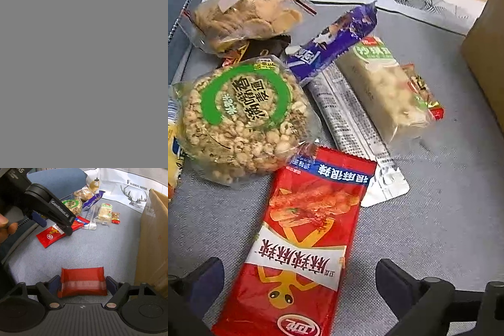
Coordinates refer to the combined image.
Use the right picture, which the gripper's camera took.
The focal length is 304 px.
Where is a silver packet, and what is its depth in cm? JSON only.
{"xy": [351, 122], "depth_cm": 22.3}
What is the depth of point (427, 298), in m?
0.084
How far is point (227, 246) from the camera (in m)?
0.185
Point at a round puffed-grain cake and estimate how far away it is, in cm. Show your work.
Position in the image: (243, 118)
Opposite edges: (180, 145), (306, 97)
Apparent span = sqrt((306 - 180)**2 + (145 - 97)**2) = 135 px
True span ~ 8.5 cm
Depth = focal length * true span / apparent span = 304 * 8.5 / 135 = 19.1 cm
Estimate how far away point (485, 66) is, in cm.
25.7
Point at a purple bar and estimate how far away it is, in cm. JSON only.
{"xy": [335, 40], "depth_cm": 19.0}
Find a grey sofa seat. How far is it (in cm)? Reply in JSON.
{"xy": [453, 224], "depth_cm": 19.8}
